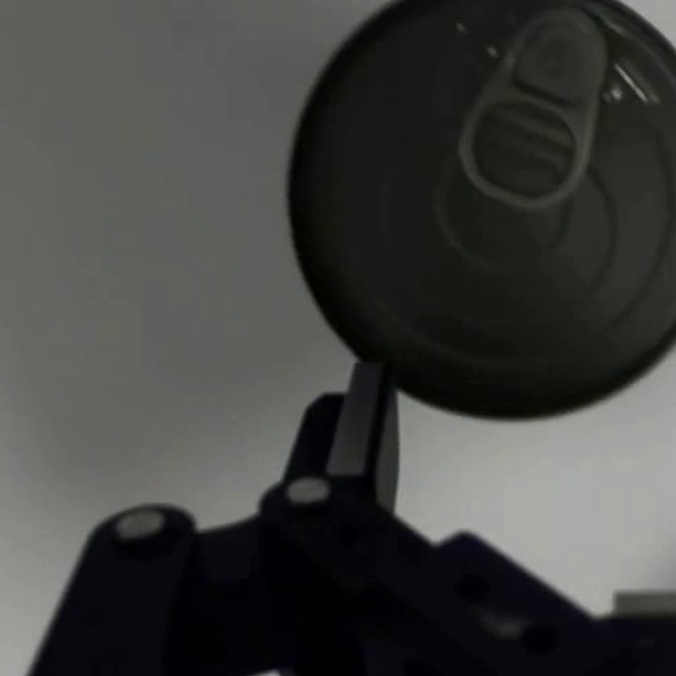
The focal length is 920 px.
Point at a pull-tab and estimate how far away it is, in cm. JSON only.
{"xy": [528, 131], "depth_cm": 15.2}
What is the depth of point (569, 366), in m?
0.155
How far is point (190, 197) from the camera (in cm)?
27.4
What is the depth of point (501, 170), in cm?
15.3
